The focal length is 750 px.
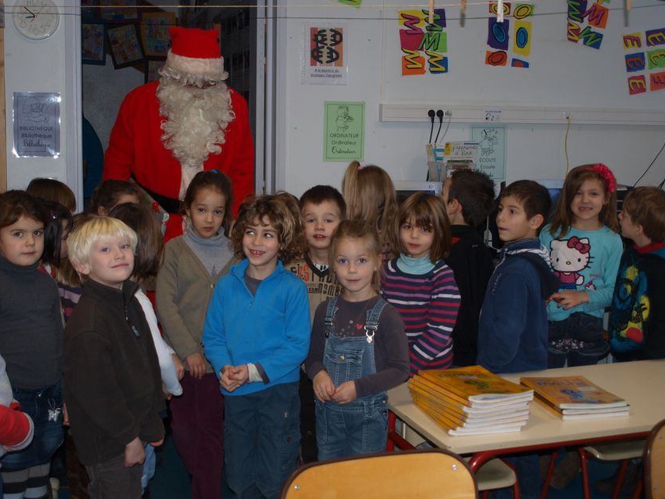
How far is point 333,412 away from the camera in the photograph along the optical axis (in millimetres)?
2388

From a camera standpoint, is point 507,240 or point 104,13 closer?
point 507,240

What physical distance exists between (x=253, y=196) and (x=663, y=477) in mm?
1613

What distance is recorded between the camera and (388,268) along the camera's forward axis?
8.99 feet

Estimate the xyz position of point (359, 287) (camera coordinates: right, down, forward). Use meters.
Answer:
(0.08, 0.12, 2.37)

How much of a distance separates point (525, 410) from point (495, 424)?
10 cm

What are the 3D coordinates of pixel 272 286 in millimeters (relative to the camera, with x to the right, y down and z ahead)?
(-194, 119, 2419)

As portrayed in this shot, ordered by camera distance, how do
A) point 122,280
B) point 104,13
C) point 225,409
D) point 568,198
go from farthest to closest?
point 104,13 > point 568,198 > point 225,409 > point 122,280

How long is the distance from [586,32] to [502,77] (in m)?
0.63

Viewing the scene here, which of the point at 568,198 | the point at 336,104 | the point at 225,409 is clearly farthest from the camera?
the point at 336,104

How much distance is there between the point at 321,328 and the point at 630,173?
3.16 metres

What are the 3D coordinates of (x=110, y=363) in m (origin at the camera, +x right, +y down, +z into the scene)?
(-0.59, 0.30, 1.97)

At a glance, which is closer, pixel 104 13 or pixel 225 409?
pixel 225 409

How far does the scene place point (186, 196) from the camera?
276 cm

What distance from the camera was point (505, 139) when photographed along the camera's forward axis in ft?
15.0

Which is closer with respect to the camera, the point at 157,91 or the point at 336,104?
the point at 157,91

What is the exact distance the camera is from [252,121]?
4659mm

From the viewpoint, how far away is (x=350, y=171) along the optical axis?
122 inches

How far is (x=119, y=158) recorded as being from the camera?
12.0 ft

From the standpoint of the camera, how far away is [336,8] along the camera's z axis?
13.9 ft

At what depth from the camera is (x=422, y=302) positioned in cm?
263

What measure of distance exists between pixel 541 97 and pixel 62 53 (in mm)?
2811

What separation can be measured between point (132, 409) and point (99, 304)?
0.32 m
